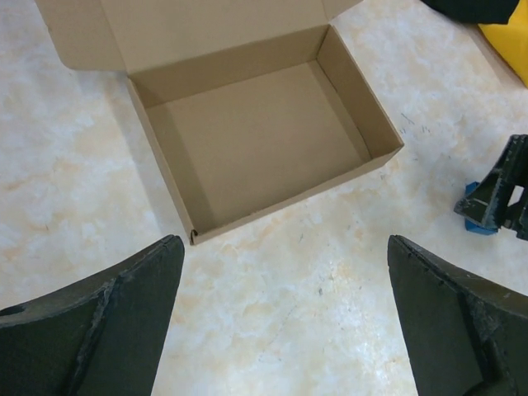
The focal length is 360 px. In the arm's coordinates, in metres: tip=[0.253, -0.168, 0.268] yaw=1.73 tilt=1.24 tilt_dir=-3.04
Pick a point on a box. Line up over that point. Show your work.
Box: pixel (266, 124)
Where the gripper would land: (242, 299)
Error right in the image ≈ 0.021 m
Error up in the image ≈ 0.214 m
Image right, in the arm's axes = (cos(yaw), sin(yaw)) = (cos(1.73), sin(1.73)) = (-0.159, 0.987)
Image up, in the arm's axes = (-sin(yaw), cos(yaw)) = (-0.987, -0.159)
Move = error right · image right + error up · image up = 0.021 · (-0.159, 0.987) + 0.214 · (-0.987, -0.159) = (-0.215, -0.013) m
New position = tip + move = (0.253, -0.168) + (-0.215, -0.013) = (0.038, -0.181) m
Length of the move = √((-0.215)² + (-0.013)²) = 0.215 m
Lined up before moving (within 0.02 m)? 0.215 ≥ 0.02, so no
